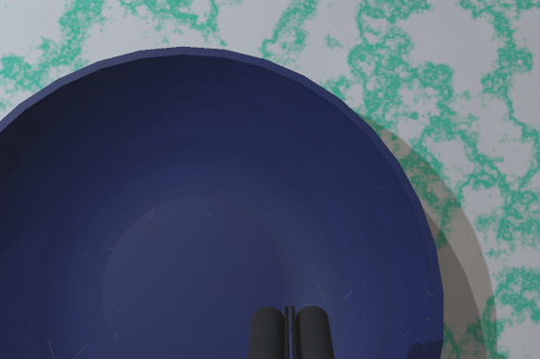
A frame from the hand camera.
Range to the bowl near (174, 222) in inches? Reply in plain English.
Answer: Along the camera's viewing axis, the bowl near (174, 222) is 8.6 inches out.
How far is it, along the gripper's heading, from the fingertips to pixel (375, 89) in inches? Reply in plain English.
Answer: The forward offset of pixel (375, 89) from the gripper's fingertips along the gripper's axis is 5.0 inches.
my fingertips and pixel (351, 54), less than 3 inches apart? Reply YES or NO.
Answer: NO
Looking through the wrist camera, do I go up or down to face pixel (375, 89) head-on? Reply in plain English.
Answer: Pointing the TCP at pixel (375, 89) means moving it in the image up.
Which side would I find the bowl near (174, 222) on relative to my fingers, left or right? Reply in plain English.
Answer: The bowl near (174, 222) is positioned to the gripper's left.
How far is pixel (375, 89) laterally from where the fingertips are in inches? Reply in plain English.
Answer: The left-right offset of pixel (375, 89) with respect to the end effector is 1.6 inches right.
